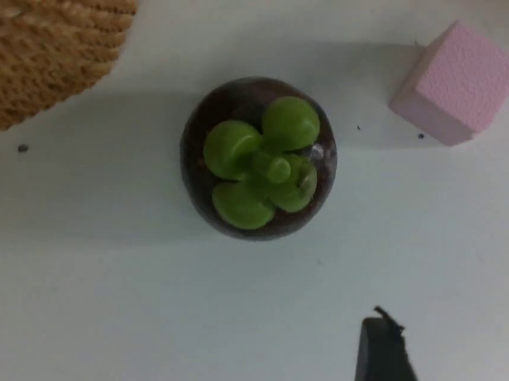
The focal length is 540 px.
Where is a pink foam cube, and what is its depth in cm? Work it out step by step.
Location: (456, 83)
Opposite edges: (426, 133), (489, 40)
Size in pixels = √((489 - 426)² + (133 - 40)²) = 112 px
Actual size ≈ 4.9 cm
Distance = focal length · actual size / size in pixels = 540 · 4.9 / 112 = 23.6 cm
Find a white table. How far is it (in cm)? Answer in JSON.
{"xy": [122, 333], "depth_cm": 23.2}
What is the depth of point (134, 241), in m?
0.236
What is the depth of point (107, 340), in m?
0.231
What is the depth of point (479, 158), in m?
0.264
